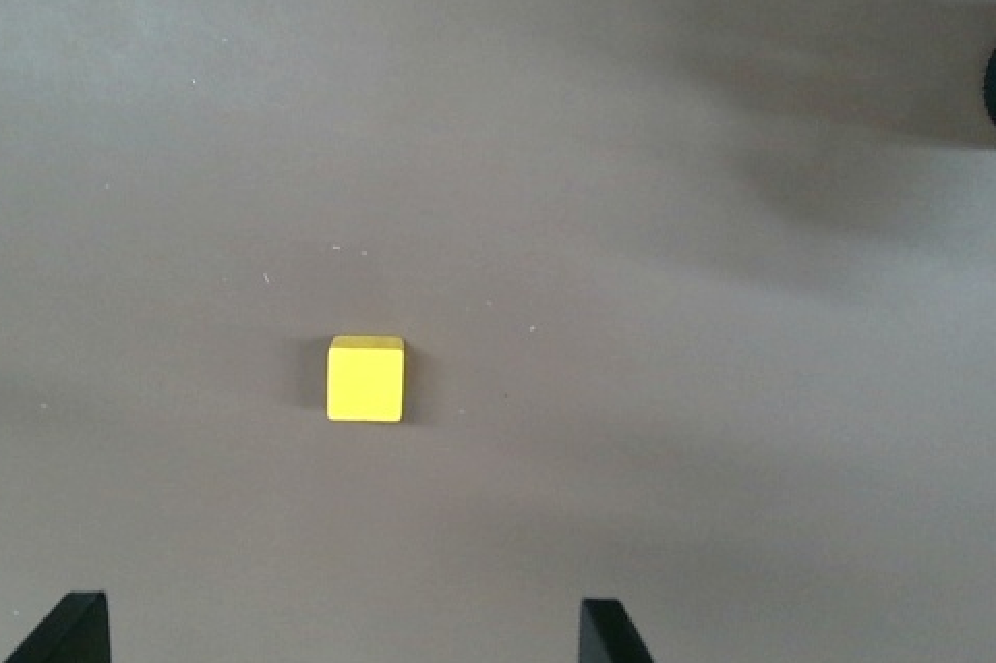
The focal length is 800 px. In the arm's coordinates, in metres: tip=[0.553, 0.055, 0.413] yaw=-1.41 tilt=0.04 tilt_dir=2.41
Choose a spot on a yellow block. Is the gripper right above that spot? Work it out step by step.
Yellow block: pixel (365, 365)
Where the gripper would land: (400, 328)
Error right in the picture ≈ -0.023 m
Error up in the picture ≈ -0.018 m
Picture right, in the arm's axes = (cos(yaw), sin(yaw)) = (cos(-1.41), sin(-1.41)) = (0.160, -0.987)
Picture up, in the arm's axes = (-sin(yaw), cos(yaw)) = (0.987, 0.160)
Move = error right · picture right + error up · picture up = -0.023 · (0.160, -0.987) + (-0.018) · (0.987, 0.160) = (-0.021, 0.020) m
Target = tip + move = (0.553, 0.055) + (-0.021, 0.020) = (0.532, 0.075) m
Length of the move = √((-0.021)² + 0.020²) = 0.029 m
Lined up (within 0.02 m)? 0.029 ≥ 0.02, so no
